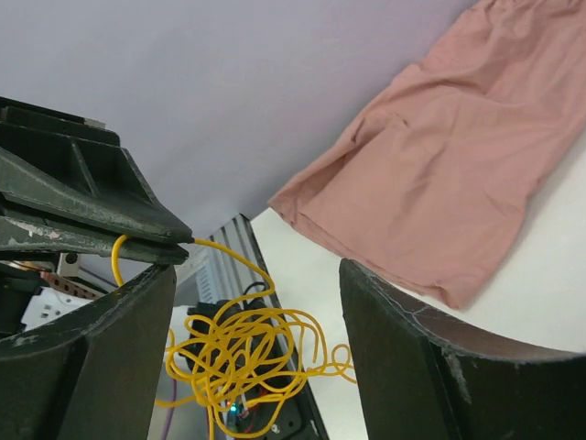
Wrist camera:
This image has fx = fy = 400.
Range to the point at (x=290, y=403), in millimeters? about 495 millimeters
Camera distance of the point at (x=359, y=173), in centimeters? about 62.5 centimeters
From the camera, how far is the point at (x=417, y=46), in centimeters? about 67.1 centimeters
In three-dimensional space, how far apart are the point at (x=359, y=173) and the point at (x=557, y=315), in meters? about 0.314 meters
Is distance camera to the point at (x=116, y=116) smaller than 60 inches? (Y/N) Y
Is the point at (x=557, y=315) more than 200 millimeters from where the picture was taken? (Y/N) Y
